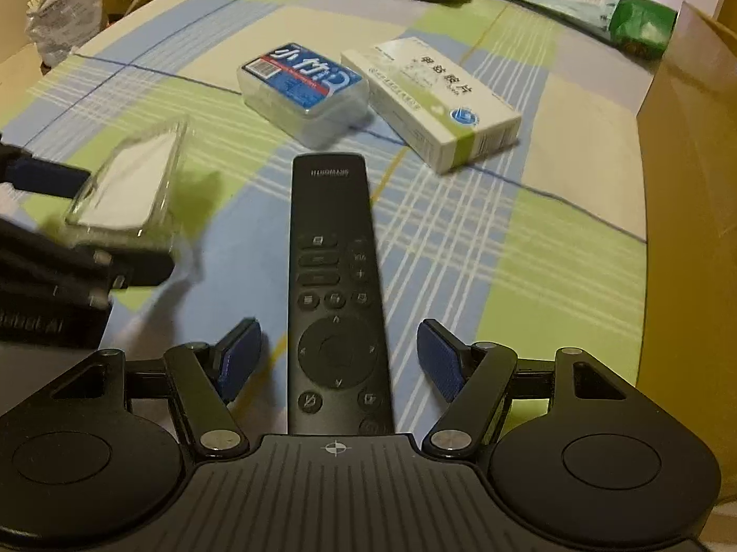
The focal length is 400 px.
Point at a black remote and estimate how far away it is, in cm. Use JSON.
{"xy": [337, 360], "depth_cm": 13.2}
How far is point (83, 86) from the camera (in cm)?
30.6
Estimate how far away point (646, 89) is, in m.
0.311
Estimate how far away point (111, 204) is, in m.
0.162
